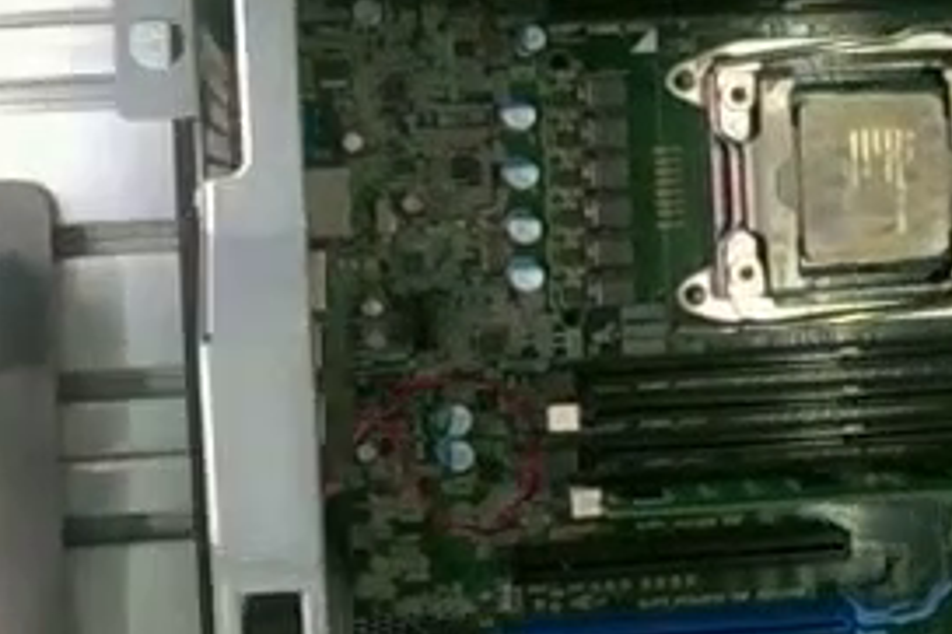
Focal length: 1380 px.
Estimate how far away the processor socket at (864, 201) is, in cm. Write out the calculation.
Real span ≈ 7.2 cm
Edges: (857, 39), (870, 315)
Apparent span = √((870 - 857)² + (315 - 39)²) = 276 px
Depth = focal length × real span / apparent span = 1380 × 7.2 / 276 = 36.0 cm
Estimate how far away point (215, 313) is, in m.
0.21
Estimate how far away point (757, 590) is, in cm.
36.4
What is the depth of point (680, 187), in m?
0.36
